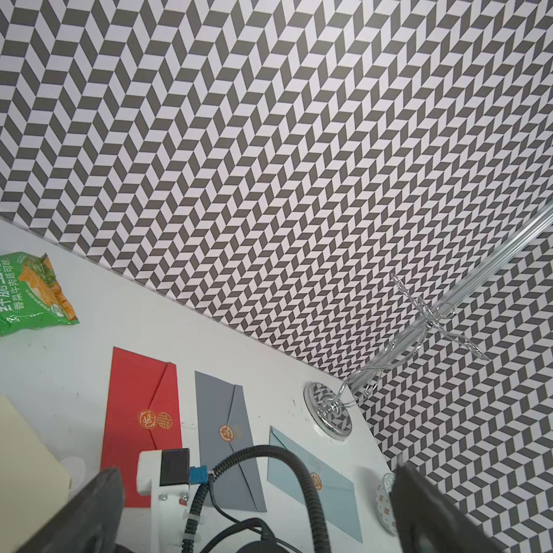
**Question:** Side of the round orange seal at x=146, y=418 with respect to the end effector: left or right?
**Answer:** Left.

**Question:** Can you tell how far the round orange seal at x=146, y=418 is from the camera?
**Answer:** 17.9 inches.

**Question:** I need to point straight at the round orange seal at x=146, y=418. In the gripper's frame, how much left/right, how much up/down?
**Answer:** 5.5 inches to the left, then 10.5 inches down.

